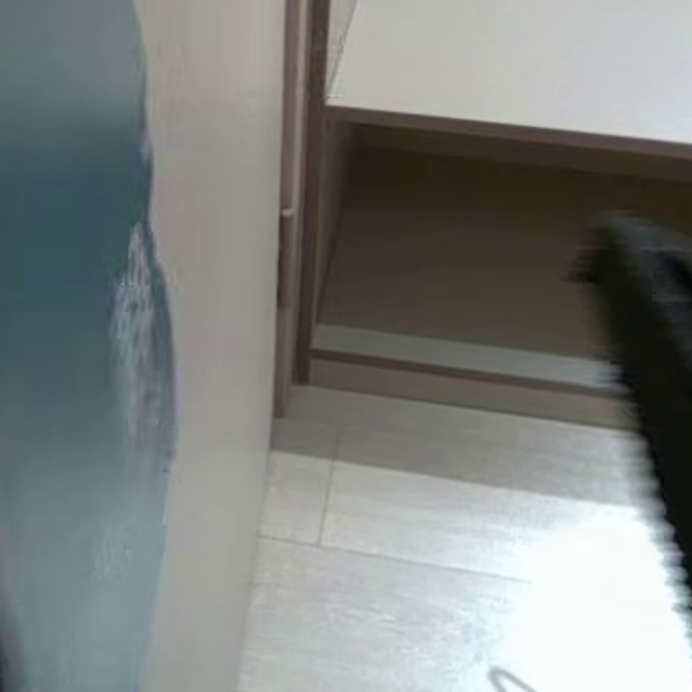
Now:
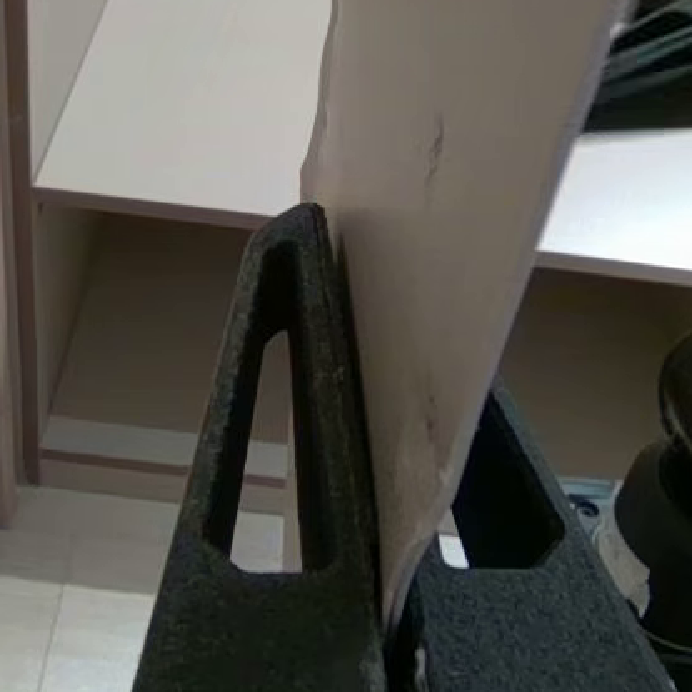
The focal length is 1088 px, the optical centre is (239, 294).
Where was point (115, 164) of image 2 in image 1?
[390, 89]
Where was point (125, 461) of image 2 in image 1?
[385, 360]
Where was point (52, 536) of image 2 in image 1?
[320, 422]
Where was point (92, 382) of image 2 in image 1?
[352, 297]
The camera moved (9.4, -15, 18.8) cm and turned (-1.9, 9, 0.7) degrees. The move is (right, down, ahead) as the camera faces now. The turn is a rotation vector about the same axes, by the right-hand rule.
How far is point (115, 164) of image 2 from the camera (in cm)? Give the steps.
In image 1: (390, 89)
Lens distortion: small
Without the rotation = (390, 89) rotated by (1.9, -9, -0.7) degrees = (216, 53)
Disparity in y = 53 - 164 = -111 px
Pixels from centre = 53 - 294 = -241 px
Depth = (focal length · move down - pixels from centre · move ahead) / disparity = (1088 · (-15) - (-241) · 18.8) / (-111) = (-16320 - (-4530.8)) / (-111) = -11789.2 / (-111) = 106.2 cm
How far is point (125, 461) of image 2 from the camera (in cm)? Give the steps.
In image 1: (385, 360)
Lens distortion: small
Without the rotation = (385, 360) rotated by (1.9, -9, -0.7) degrees = (214, 323)
Disparity in y = 323 - 461 = -138 px
Pixels from centre = 323 - 294 = 29 px
Depth = (focal length · move down - pixels from centre · move ahead) / disparity = (1088 · (-15) - 29 · 18.8) / (-138) = (-16320 - 545.2) / (-138) = -16865.2 / (-138) = 122.2 cm
